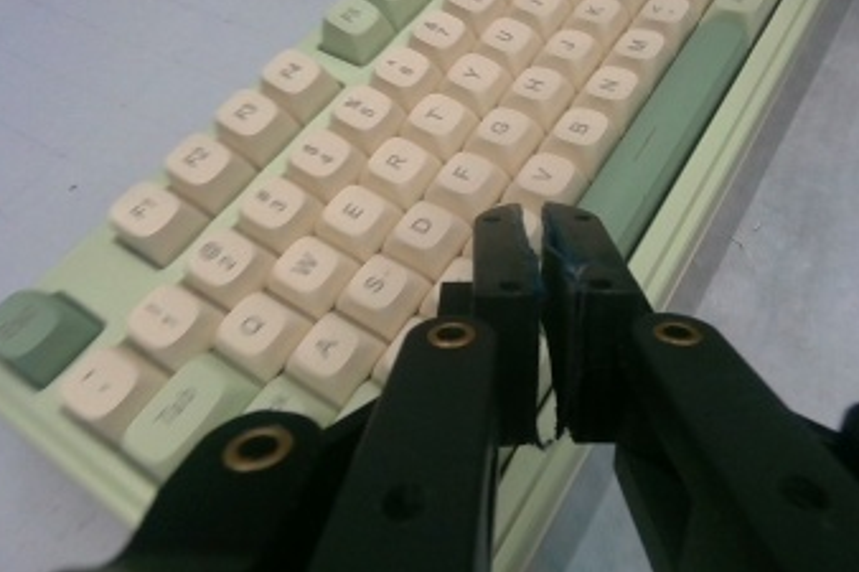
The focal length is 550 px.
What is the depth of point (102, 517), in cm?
14.1
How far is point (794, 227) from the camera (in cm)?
16.1
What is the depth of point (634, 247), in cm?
14.0
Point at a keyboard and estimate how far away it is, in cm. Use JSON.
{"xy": [473, 95], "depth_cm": 15.9}
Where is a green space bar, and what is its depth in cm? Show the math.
Pixel: (644, 166)
Edge pixels: (639, 112), (694, 144)
Size in the image = sqrt((694 - 639)**2 + (144 - 112)**2) = 64 px
Real size ~ 1.7 cm
Distance from the camera = focal length * real size / size in the image = 550 * 1.7 / 64 = 14.6 cm
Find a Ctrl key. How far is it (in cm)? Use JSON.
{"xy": [36, 331], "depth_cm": 12.6}
